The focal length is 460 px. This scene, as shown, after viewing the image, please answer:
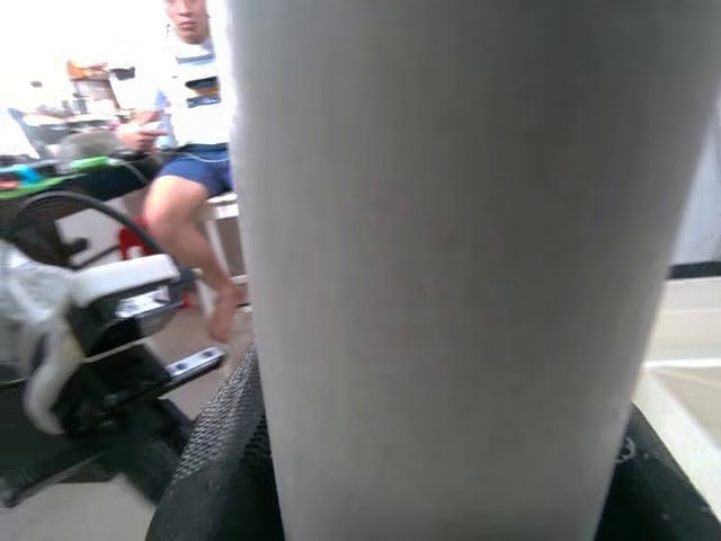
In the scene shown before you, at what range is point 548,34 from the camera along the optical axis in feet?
0.124

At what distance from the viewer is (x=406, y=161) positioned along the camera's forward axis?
0.042 meters

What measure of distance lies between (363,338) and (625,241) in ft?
0.095

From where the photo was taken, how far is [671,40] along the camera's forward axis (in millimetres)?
40

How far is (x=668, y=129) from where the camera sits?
43 mm

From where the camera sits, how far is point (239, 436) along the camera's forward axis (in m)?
0.061

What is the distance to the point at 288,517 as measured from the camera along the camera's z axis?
6.1 cm

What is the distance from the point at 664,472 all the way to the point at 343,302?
52mm

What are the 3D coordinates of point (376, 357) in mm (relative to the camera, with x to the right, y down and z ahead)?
(2, 10, 51)

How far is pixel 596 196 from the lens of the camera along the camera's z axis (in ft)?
0.142

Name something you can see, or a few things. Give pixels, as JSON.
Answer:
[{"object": "seated person", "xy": [193, 113]}]

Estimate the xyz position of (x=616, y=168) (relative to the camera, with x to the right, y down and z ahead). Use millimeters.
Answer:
(24, -9, 43)

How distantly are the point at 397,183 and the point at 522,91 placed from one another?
0.013 metres

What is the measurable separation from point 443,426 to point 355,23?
0.043 meters

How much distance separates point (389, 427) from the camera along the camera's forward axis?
0.176 ft
